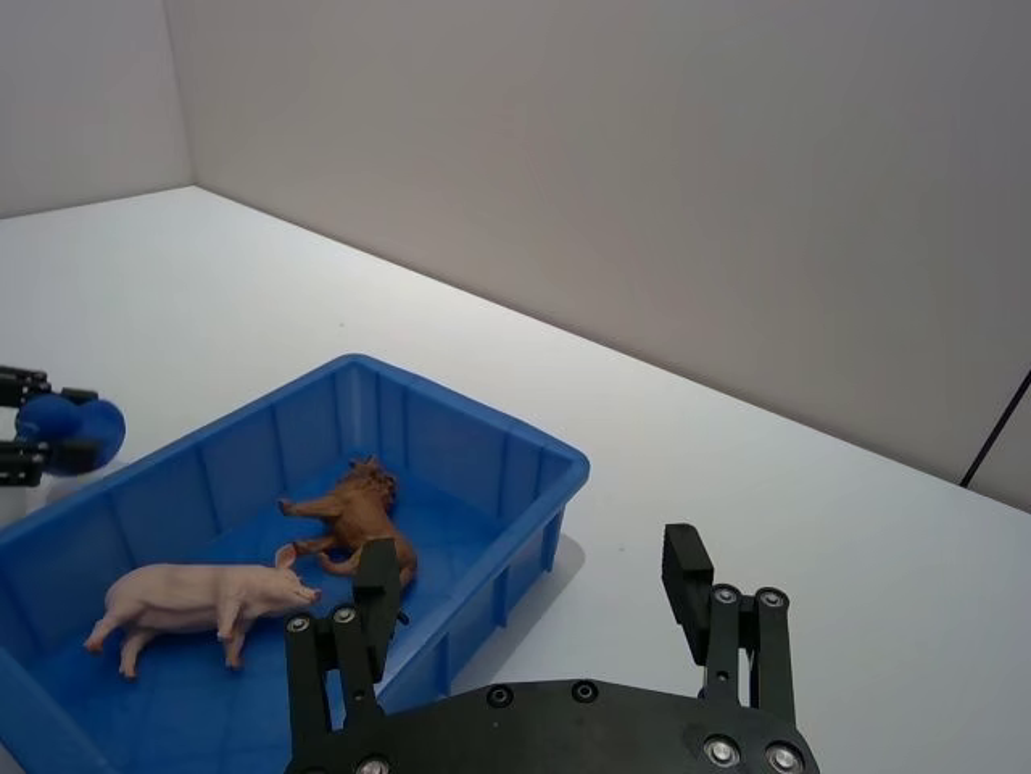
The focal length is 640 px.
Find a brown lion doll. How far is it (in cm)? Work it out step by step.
Position in the image: (363, 513)
Endpoints: (281, 550), (392, 521)
Span in the image = √((392 − 281)² + (550 − 521)²) = 115 px
True span ≈ 6.2 cm
Distance = focal length × true span ÷ span in the image = 640 × 6.2 ÷ 115 = 34.5 cm
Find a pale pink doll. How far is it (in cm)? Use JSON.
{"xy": [202, 602], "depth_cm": 28.9}
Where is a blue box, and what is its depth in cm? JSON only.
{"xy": [532, 460], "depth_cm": 35.4}
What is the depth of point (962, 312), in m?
0.424
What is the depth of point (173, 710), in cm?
27.2
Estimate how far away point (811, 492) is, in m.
0.440
